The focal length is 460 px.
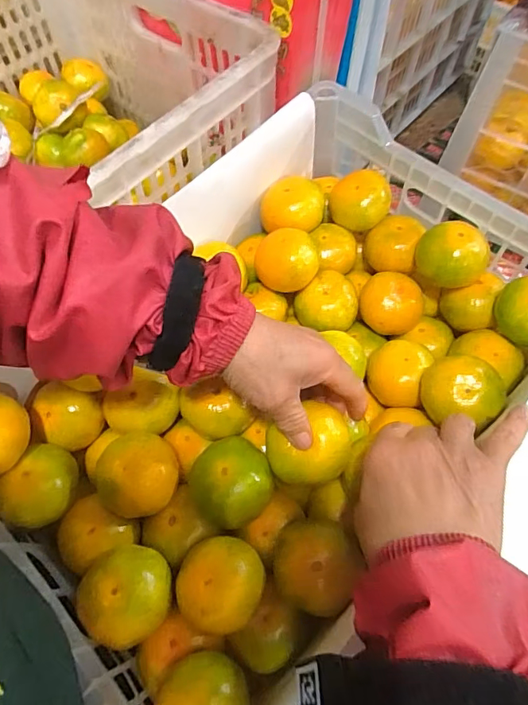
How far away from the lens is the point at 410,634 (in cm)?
18.2

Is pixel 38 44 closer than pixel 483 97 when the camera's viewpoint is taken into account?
No

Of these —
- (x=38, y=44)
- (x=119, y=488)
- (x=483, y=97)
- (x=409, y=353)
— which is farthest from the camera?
(x=38, y=44)

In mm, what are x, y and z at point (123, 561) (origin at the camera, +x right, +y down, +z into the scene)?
(-100, 149, 331)

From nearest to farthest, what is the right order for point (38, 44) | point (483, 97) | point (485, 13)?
point (483, 97) → point (38, 44) → point (485, 13)

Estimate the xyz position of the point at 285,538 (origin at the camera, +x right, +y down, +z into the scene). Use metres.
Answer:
(0.016, 0.136, 0.340)

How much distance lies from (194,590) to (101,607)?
64mm

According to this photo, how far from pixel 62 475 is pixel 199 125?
34.9 cm

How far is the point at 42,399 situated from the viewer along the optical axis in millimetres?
392

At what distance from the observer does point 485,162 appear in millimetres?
583

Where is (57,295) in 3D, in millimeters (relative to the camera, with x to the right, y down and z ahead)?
(-109, -30, 244)

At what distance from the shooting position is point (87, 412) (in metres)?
0.398

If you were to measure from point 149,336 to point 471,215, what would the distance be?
1.124ft

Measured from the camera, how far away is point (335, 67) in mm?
530

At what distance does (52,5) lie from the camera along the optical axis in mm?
672

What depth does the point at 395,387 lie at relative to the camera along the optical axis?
422 mm

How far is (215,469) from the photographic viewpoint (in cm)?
35.0

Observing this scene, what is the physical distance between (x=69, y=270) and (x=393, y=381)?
0.963 ft

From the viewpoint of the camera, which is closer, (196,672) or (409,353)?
(196,672)

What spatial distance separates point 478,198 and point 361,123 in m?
0.141

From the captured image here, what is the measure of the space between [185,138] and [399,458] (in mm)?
361

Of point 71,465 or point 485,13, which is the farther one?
point 485,13

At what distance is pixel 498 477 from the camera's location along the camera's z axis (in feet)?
0.890
